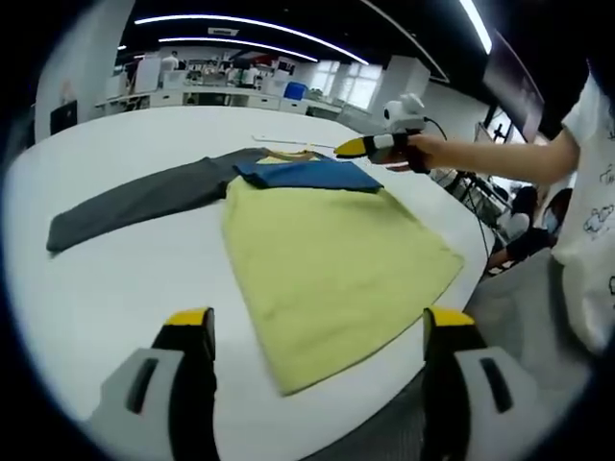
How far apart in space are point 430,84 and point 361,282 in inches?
239.88

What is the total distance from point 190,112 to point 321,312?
0.88 meters

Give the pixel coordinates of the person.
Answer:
(586, 191)

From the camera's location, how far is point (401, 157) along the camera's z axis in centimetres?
36.6

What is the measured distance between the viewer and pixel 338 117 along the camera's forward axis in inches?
102.67

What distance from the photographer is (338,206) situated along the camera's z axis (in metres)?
0.33

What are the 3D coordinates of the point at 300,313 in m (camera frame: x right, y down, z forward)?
(-0.015, 0.078, 0.168)

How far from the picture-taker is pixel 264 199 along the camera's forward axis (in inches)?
11.21

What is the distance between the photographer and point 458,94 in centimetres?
335.4

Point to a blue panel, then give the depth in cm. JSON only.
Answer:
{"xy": [307, 174], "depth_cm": 38.7}

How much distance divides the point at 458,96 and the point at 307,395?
5.87 m

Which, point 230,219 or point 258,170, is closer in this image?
point 230,219

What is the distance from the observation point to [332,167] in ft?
1.47

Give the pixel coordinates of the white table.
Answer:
(125, 279)

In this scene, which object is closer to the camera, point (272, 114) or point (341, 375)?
point (341, 375)

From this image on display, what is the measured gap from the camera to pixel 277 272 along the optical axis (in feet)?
0.65

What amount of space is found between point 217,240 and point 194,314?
0.13 meters

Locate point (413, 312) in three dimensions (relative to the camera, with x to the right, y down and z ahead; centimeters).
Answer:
(11.3, 10.2, 20.3)

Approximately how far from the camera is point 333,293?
7.76 inches

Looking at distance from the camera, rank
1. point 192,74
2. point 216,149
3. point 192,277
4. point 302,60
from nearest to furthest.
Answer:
point 192,277 → point 216,149 → point 192,74 → point 302,60
